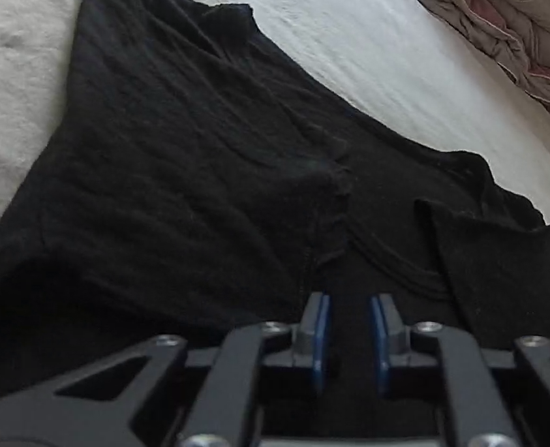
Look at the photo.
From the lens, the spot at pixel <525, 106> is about 0.721 m away.
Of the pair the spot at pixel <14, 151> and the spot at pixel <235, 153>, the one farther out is the spot at pixel <235, 153>.
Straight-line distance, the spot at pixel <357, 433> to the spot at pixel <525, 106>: 0.746 m.
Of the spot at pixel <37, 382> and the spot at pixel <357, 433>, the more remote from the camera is the spot at pixel <357, 433>.
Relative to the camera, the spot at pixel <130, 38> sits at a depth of 0.195 m.
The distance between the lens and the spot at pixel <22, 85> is 0.152 m.
